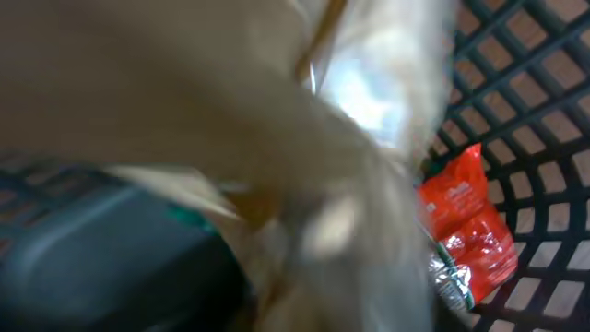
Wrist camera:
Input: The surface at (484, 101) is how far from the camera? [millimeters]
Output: About 237 mm from the camera.
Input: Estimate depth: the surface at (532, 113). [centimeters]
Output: Somewhere near 21.4 cm.
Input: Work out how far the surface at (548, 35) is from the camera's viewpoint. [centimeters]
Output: It's 18.8 cm away.
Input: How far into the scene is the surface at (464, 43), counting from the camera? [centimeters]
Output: Roughly 22.6 cm from the viewpoint.
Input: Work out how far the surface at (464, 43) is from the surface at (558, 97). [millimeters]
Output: It's about 72 mm.
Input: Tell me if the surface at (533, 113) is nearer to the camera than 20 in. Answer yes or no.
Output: yes
